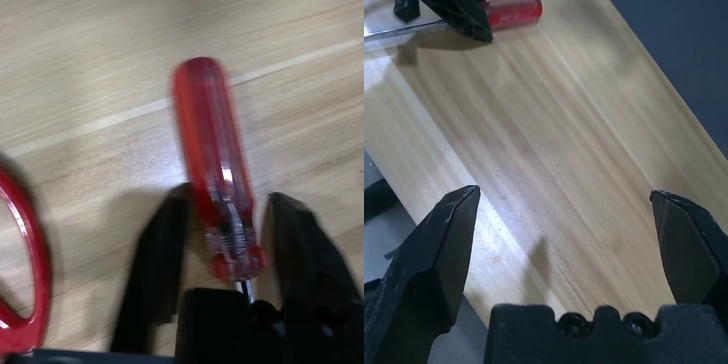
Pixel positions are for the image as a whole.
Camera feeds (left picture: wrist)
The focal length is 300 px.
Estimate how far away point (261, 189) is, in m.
0.125
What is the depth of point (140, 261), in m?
0.081
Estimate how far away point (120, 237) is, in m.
0.121
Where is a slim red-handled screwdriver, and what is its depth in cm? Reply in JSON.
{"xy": [217, 193], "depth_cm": 10.5}
